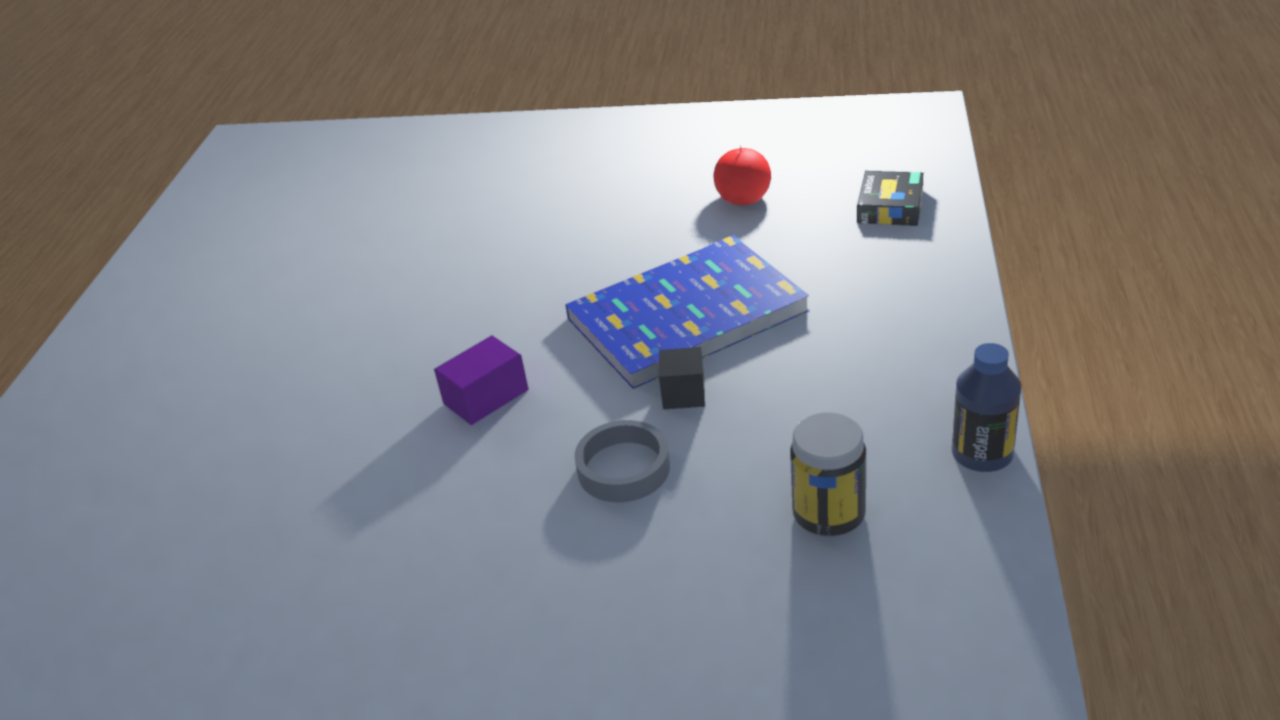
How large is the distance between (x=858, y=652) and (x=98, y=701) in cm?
64.8

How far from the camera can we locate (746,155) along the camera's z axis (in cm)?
152.4

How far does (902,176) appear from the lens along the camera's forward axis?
1.524 m

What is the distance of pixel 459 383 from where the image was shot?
4.118 ft

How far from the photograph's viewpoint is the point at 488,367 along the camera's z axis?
1.271 m

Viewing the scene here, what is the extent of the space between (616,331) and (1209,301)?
181.1 cm

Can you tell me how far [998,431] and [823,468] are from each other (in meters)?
0.184

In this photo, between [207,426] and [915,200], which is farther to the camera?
[915,200]

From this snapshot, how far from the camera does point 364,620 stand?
1.087 m

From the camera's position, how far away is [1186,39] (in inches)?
142.16

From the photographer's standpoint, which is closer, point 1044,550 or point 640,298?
point 1044,550

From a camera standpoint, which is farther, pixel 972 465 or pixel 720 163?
pixel 720 163

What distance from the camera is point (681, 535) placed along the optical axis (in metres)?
1.126

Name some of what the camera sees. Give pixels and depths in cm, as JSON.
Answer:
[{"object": "block", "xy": [481, 379], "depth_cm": 126.0}]

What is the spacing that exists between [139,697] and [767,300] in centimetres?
74.3

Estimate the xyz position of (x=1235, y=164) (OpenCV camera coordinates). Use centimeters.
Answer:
(149.1, -49.0, 305.5)

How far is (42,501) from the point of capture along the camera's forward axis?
4.129 feet

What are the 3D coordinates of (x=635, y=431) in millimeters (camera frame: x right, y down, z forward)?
(-4, 72, 1220)
